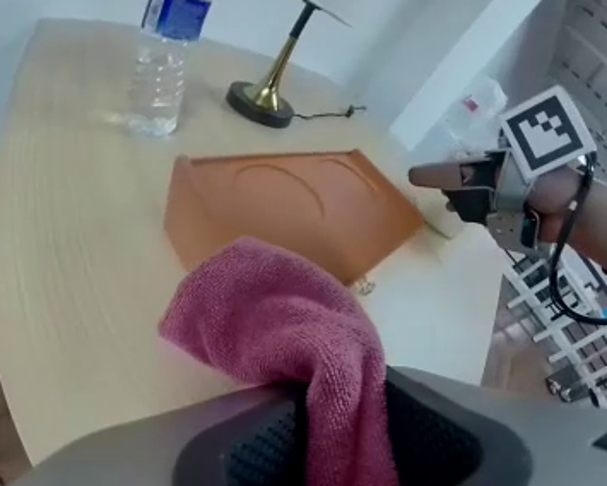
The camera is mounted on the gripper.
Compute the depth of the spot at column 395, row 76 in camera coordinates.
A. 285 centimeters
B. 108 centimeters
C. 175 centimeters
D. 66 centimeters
B
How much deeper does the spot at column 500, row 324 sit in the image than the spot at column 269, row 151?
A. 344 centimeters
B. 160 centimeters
B
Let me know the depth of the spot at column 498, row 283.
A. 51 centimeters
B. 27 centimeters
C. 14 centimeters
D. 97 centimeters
A
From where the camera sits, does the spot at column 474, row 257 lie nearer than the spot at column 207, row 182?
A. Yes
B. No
B
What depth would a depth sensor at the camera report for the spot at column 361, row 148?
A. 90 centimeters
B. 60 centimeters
B
